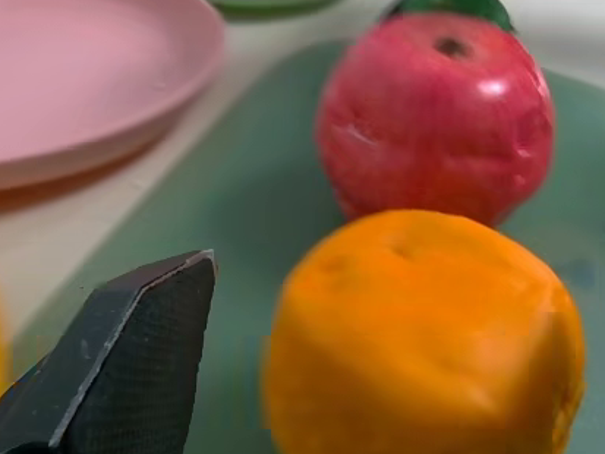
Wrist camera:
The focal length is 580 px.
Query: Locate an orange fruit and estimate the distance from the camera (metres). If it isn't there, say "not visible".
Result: (422, 372), 0.091 m
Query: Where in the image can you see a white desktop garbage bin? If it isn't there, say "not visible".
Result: not visible
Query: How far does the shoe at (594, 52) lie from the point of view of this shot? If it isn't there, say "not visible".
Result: not visible
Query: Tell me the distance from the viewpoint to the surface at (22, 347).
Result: about 0.165 m
